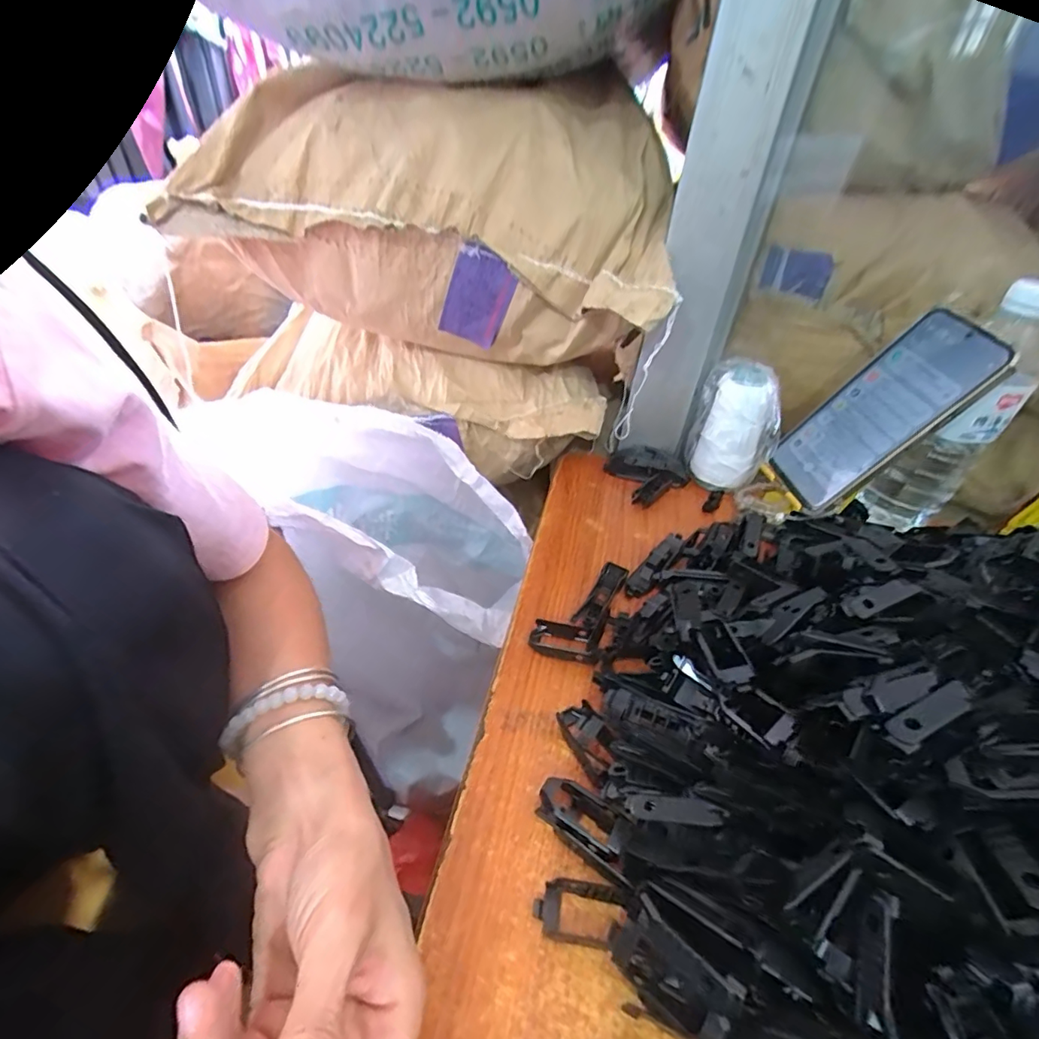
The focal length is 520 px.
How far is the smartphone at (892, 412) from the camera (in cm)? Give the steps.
Edge pixels: (788, 492), (984, 329)
Real size across the line of sight: about 20.3 cm
Apparent size = sqrt((984 - 788)^2 + (492 - 329)^2) = 255 px
Distance = focal length * real size / apparent size = 520 * 20.3 / 255 = 41.4 cm
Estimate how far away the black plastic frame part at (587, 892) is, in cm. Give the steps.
Edge pixels: (543, 892), (627, 909)
Real size across the line of sight: about 3.9 cm
Apparent size = sqrt((627 - 543)^2 + (909 - 892)^2) = 86 px
Distance = focal length * real size / apparent size = 520 * 3.9 / 86 = 23.6 cm
